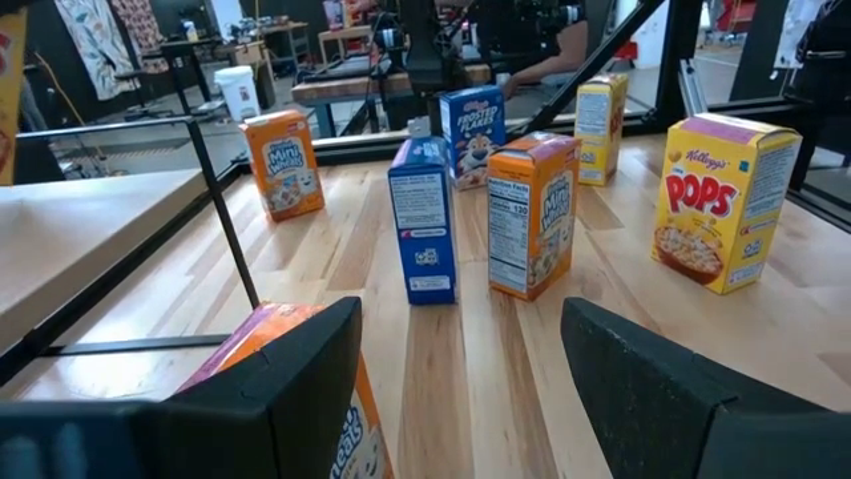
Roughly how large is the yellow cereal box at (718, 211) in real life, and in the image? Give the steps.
True size ~ 12.9 cm
Edges: (703, 284), (738, 120)
Size in pixels = sqrt((738 - 703)**2 + (284 - 120)**2) = 168 px
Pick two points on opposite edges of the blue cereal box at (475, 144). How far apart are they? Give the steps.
True size ~ 12.6 cm
Edges: (470, 88), (479, 185)
Size in pixels = sqrt((479 - 470)**2 + (185 - 88)**2) = 97 px
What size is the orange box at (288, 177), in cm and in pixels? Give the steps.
True size ~ 13.0 cm
Edges: (271, 114), (298, 214)
Size in pixels = sqrt((298 - 271)**2 + (214 - 114)**2) = 104 px
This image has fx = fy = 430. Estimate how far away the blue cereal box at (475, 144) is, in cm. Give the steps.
Depth = focal length * true size / size in pixels = 430 * 12.6 / 97 = 55.9 cm
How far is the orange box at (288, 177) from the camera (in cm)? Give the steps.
Depth = focal length * true size / size in pixels = 430 * 13.0 / 104 = 53.8 cm
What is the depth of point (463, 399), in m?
0.279
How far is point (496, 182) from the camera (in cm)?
32.5
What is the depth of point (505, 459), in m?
0.240
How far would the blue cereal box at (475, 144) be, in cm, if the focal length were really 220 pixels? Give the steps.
Depth = focal length * true size / size in pixels = 220 * 12.6 / 97 = 28.6 cm
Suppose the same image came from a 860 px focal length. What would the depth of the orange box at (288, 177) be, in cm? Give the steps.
Depth = focal length * true size / size in pixels = 860 * 13.0 / 104 = 107.5 cm
